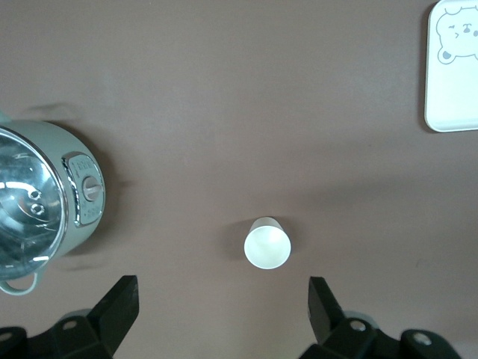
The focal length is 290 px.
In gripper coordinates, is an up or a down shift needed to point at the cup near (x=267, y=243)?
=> Down.
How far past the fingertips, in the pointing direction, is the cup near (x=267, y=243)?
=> Approximately 310mm.
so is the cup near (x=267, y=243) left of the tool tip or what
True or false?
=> False
